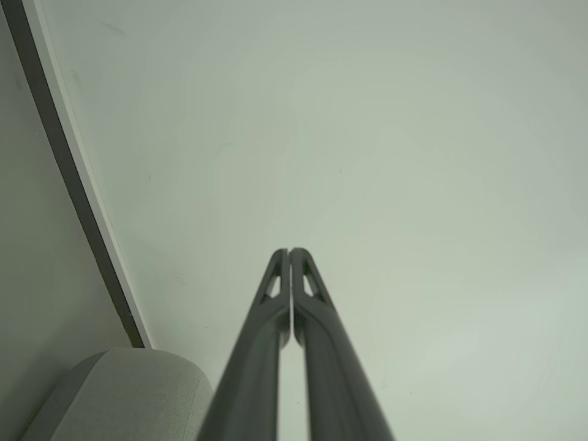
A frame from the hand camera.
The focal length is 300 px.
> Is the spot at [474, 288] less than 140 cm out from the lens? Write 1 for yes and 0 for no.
1
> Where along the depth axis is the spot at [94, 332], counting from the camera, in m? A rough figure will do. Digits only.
0.72
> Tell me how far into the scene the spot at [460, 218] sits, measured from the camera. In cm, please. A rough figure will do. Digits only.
64
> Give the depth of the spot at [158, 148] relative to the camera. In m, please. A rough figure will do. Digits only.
0.58
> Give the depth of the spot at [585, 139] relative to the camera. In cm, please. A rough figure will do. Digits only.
53
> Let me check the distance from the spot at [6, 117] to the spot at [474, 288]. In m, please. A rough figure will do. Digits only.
1.01
